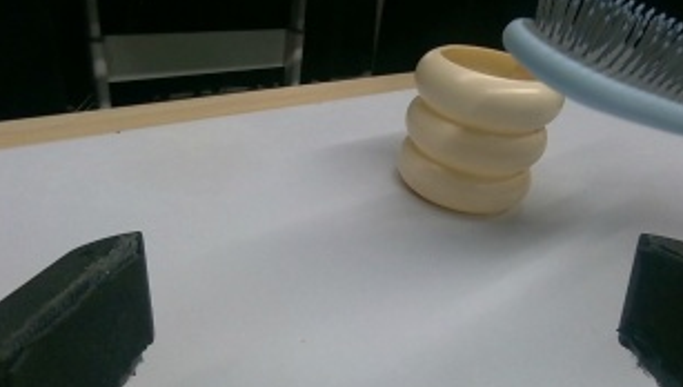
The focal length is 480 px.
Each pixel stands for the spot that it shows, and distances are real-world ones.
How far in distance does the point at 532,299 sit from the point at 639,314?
21.4cm

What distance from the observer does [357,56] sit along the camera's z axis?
2.49 metres

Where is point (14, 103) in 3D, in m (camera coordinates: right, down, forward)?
(-0.872, -0.239, 1.294)

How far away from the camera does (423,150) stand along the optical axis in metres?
0.34

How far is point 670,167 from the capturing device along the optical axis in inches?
19.23

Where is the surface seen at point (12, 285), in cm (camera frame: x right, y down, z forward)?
(-16.0, 4.5, 23.2)

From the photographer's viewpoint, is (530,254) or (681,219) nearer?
(530,254)

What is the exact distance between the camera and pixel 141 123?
0.45 m

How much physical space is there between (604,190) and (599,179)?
23 millimetres

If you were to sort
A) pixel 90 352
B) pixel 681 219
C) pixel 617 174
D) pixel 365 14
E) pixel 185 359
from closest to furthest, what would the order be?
1. pixel 90 352
2. pixel 185 359
3. pixel 681 219
4. pixel 617 174
5. pixel 365 14

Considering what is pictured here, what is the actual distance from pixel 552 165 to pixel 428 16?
3.997ft

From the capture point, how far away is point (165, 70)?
169.7cm

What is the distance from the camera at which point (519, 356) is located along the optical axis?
24.2cm

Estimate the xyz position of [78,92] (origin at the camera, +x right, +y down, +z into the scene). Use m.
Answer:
(-0.847, -0.325, 1.570)

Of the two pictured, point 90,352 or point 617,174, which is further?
point 617,174

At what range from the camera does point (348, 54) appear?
247.1 centimetres

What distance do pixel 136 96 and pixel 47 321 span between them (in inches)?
73.44

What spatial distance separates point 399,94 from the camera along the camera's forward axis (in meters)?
0.55

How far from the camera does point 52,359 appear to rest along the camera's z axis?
60mm

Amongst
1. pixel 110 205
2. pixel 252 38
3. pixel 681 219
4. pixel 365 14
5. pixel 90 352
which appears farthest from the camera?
pixel 365 14

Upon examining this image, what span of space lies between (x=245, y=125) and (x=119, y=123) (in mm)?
121

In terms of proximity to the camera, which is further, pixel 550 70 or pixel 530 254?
pixel 530 254

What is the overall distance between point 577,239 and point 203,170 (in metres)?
0.28
